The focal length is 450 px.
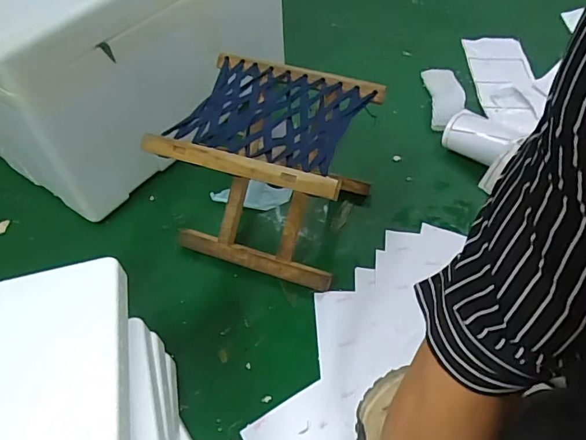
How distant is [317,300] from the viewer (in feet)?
2.37

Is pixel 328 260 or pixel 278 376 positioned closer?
pixel 278 376

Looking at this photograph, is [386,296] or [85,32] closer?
[85,32]

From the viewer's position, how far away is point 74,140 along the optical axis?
0.73 meters

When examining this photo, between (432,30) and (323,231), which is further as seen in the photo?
(432,30)

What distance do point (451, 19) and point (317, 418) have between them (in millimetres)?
1151

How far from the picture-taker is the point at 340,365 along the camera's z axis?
66.2cm

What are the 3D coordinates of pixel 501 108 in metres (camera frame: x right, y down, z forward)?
(0.464, -0.249, 1.002)

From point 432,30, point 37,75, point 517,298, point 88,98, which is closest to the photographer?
point 517,298

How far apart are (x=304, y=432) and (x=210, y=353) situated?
0.18 m

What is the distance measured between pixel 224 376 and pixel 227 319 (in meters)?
0.09

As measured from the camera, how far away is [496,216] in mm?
261

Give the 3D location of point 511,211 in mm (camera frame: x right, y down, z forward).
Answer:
(121, -5, 249)

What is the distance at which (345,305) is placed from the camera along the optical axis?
714 mm

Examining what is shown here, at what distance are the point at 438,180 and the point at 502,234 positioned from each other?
65.4 centimetres

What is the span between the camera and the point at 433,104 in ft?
3.20

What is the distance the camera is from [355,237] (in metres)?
0.80

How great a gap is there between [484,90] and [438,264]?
0.52 m

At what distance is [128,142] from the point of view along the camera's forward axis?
32.26 inches

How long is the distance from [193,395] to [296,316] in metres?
0.19

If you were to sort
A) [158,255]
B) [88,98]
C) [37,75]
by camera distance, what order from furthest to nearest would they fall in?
[158,255], [88,98], [37,75]

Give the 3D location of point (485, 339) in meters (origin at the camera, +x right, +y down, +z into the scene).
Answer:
(0.117, 0.073, 0.274)

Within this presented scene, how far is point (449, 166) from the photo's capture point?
2.979ft
